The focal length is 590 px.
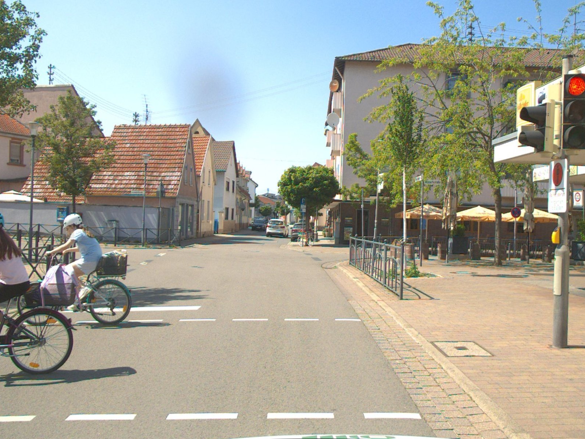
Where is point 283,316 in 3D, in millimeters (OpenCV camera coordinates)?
(-139, 1403, 8996)

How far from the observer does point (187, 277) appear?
638 inches

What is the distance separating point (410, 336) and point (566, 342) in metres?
1.88

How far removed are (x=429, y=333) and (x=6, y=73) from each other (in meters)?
10.5

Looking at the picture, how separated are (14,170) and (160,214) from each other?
785 inches

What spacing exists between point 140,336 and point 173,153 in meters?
33.7

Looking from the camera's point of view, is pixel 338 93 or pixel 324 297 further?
pixel 338 93

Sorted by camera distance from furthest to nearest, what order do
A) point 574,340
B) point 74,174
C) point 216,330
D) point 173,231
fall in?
point 173,231, point 74,174, point 216,330, point 574,340

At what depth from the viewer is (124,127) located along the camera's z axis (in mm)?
42683

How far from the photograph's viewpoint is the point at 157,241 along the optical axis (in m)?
33.9

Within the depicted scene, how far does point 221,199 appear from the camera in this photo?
57894 mm

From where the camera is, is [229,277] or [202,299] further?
[229,277]

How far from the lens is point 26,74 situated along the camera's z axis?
13556mm

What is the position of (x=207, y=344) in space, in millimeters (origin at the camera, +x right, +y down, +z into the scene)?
(-1007, 1409, 7045)

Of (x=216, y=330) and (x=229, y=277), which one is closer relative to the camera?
(x=216, y=330)

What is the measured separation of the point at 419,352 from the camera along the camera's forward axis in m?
6.65

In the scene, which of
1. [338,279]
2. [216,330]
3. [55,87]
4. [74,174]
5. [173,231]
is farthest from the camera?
[55,87]

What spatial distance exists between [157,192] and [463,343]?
109 feet

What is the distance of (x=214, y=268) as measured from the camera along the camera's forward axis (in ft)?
62.4

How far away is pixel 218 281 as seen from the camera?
49.4 feet

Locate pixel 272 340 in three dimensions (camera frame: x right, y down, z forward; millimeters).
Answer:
(-248, 1427, 7375)

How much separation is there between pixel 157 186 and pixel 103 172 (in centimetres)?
451

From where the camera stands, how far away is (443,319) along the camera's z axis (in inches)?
341
